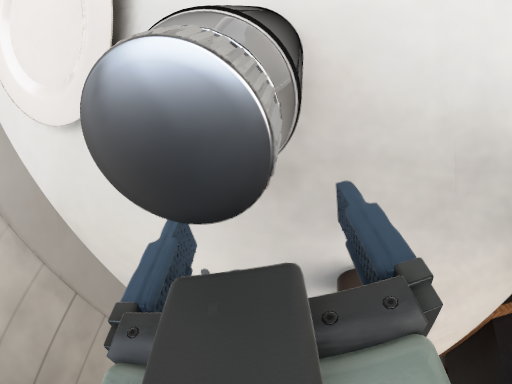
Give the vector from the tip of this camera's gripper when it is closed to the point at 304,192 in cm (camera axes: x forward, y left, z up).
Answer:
(7.5, -4.1, 1.5)

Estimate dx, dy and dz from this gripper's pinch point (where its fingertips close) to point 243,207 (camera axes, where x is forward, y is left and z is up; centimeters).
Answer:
(-8.6, 0.7, 1.1)

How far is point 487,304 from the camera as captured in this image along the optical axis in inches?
13.24

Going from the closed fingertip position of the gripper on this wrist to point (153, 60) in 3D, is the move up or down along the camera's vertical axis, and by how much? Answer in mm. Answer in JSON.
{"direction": "up", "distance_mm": 44}

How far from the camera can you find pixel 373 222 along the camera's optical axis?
0.345 ft

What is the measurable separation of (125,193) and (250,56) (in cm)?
5.8

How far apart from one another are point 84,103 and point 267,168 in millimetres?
54

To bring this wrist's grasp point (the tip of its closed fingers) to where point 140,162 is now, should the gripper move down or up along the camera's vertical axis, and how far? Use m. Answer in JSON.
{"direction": "up", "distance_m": 0.024}

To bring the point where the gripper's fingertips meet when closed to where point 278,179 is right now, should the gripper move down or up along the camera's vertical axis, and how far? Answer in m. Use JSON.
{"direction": "up", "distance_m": 0.027}

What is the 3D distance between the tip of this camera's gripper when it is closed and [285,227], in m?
0.117

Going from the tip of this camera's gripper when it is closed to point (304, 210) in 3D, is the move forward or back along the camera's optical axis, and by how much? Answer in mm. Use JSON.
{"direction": "forward", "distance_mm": 90}

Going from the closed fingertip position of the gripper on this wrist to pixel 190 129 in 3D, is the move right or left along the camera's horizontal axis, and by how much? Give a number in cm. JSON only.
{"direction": "left", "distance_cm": 1.9}

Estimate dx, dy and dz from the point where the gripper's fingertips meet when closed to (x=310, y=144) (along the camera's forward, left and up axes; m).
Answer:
(0.041, -0.040, 0.054)

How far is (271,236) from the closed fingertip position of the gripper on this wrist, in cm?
13.1

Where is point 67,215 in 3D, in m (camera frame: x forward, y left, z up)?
(0.356, 0.328, -0.041)

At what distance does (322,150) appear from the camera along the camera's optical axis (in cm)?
20.0

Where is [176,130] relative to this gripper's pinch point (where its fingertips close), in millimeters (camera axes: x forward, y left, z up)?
(-99, 23, 30)

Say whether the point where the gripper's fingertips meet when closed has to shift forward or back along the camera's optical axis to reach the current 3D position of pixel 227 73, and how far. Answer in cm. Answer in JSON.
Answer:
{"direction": "back", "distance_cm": 11.0}

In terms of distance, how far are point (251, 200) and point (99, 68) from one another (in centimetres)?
5.4

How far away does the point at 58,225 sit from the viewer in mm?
584
